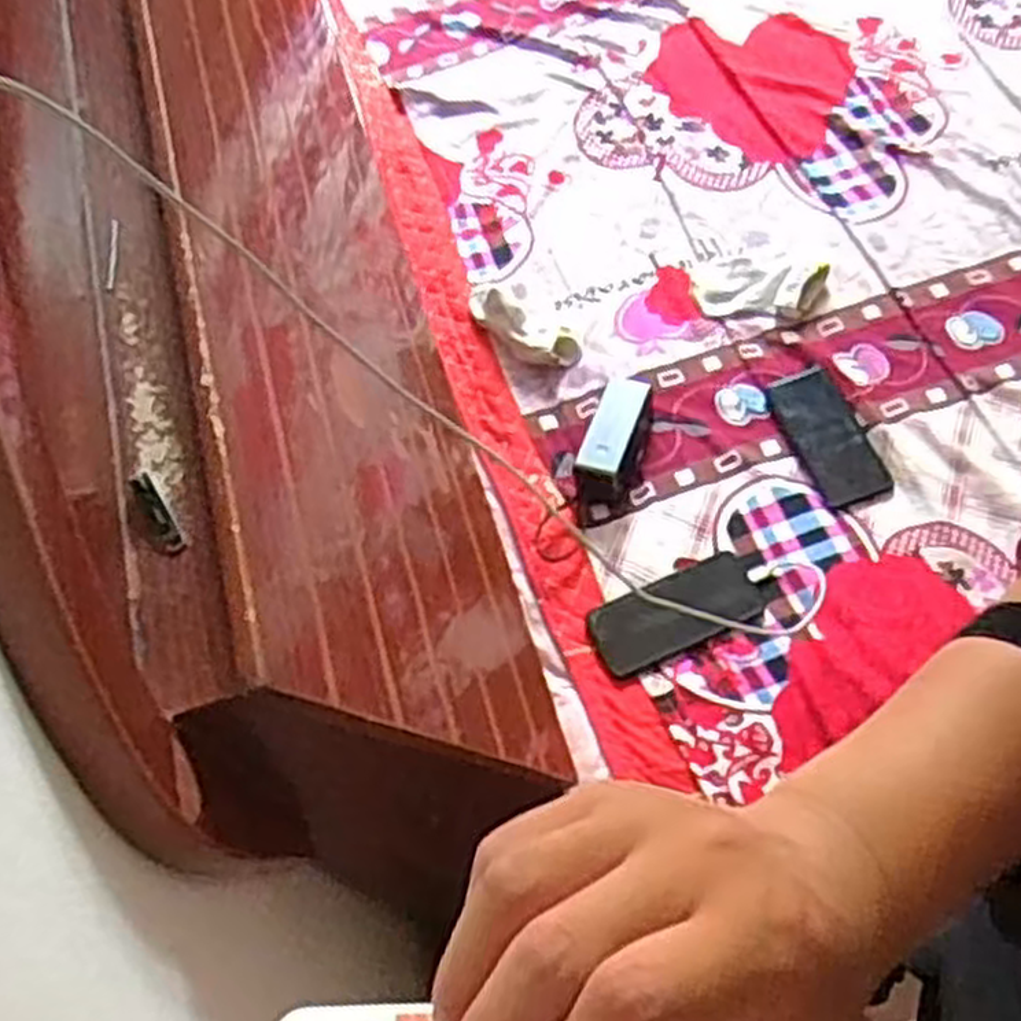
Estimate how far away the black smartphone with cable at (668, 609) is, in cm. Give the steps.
Opposite edges: (596, 657), (771, 581)
True size parallel to the image plane ≈ 18.4 cm
Apparent size = √((771 - 596)² + (657 - 581)²) = 191 px
Focal length ≈ 1060 px
Depth = focal length × true size / apparent size = 1060 × 18.4 / 191 = 102.1 cm
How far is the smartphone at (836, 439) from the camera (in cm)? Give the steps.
Opposite edges: (792, 376), (865, 506)
True size parallel to the image plane ≈ 16.0 cm
Apparent size = √((865 - 792)² + (506 - 376)²) = 149 px
Depth = focal length × true size / apparent size = 1060 × 16.0 / 149 = 113.8 cm
